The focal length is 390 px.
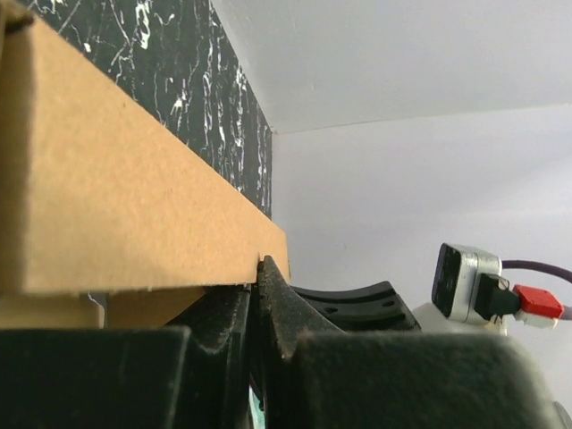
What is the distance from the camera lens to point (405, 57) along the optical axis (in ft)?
2.331

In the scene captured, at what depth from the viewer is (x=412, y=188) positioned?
85.4 centimetres

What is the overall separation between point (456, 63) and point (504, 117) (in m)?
0.218

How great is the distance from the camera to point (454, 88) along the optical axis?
79.6cm

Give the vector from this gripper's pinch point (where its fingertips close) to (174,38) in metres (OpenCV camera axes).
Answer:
(-0.109, -0.211, 0.266)

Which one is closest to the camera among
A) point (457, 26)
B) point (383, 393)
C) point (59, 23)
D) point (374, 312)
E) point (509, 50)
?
point (383, 393)

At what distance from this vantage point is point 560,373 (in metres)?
0.706

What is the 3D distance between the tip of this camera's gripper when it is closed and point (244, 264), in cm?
2.4

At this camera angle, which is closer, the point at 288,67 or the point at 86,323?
the point at 86,323

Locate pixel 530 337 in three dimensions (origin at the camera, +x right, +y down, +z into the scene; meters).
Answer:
(0.448, 0.226, 0.732)

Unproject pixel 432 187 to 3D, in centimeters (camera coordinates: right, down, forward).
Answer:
(31.0, -5.8, 84.6)

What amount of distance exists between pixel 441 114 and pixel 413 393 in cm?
95.3

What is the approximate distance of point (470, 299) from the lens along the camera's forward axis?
0.233 metres

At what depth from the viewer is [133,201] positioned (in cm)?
6.4

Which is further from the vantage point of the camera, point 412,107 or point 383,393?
point 412,107

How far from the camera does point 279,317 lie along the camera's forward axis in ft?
0.280

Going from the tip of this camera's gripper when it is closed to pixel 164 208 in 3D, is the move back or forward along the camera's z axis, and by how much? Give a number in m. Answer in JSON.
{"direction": "back", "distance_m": 0.074}

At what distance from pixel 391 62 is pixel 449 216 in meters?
0.334

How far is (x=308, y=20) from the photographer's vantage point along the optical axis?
617 mm

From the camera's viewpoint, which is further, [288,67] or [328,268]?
[328,268]

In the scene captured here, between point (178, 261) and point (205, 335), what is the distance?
0.053ft

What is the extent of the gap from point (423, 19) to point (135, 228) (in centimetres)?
68.4

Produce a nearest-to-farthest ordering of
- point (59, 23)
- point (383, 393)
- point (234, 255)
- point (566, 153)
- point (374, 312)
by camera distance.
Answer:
point (383, 393)
point (234, 255)
point (374, 312)
point (59, 23)
point (566, 153)

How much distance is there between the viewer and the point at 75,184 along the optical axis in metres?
0.050

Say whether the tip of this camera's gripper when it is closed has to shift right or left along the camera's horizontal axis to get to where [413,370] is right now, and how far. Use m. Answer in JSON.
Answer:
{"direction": "right", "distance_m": 0.023}

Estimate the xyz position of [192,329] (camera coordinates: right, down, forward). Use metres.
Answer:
(-0.019, 0.024, 0.078)

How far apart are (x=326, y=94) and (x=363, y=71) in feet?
0.298
